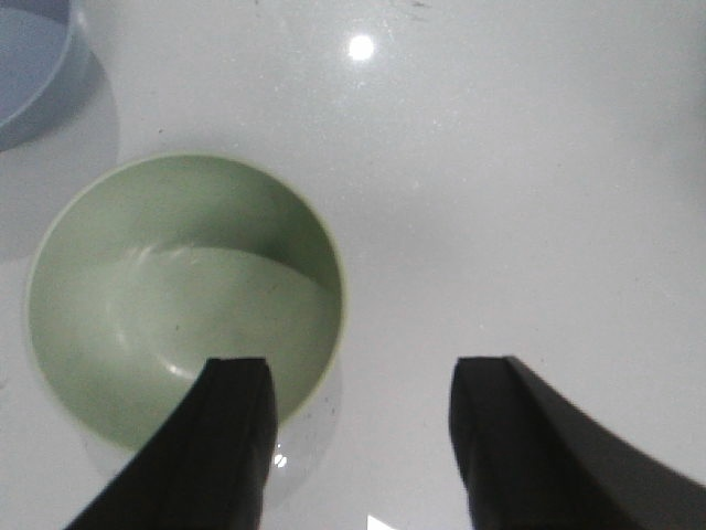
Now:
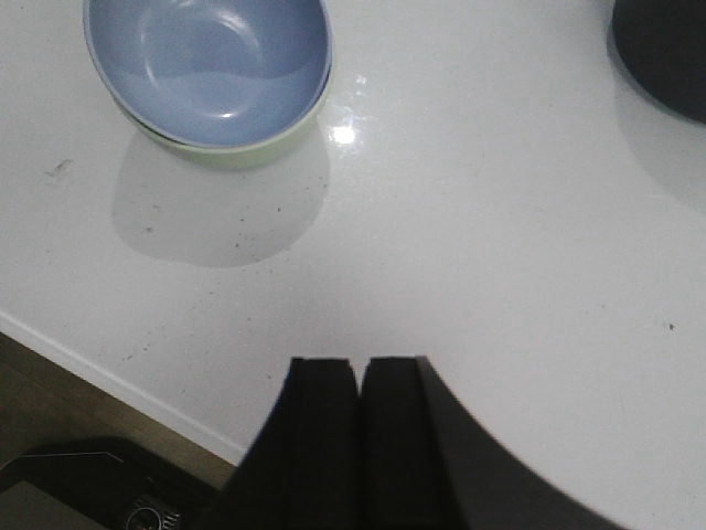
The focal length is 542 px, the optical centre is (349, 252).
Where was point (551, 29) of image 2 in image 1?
[644, 143]
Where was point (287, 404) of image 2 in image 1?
on the gripper
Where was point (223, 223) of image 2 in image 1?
hidden
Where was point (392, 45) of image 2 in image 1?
[421, 183]
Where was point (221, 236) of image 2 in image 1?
hidden
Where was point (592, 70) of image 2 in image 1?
[700, 210]
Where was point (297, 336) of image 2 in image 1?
out of view
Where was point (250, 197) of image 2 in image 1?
hidden
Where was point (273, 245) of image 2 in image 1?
[267, 505]
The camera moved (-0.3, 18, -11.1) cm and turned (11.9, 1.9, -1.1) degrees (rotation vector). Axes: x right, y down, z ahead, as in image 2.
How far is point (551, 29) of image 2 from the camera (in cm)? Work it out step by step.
Match in image 1: (644, 143)
Lens distortion: small
Corrected for the turn = (644, 143) rotated by (-11.9, -1.9, 1.1) degrees = (617, 263)
Shift in y = 263 - 29 = 234 px
Pixels from centre = 263 - 252 = 11 px
Depth = (focal length · move down - pixels from centre · move ahead) / shift = (542 · 18 - 11 · (-11.1)) / 234 = (9756 - (-122.1)) / 234 = 9878.1 / 234 = 42.2 cm
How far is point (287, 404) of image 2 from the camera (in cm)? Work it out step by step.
Match in image 1: it moves with the camera, so can't triangulate
Depth ≈ 9.6 cm
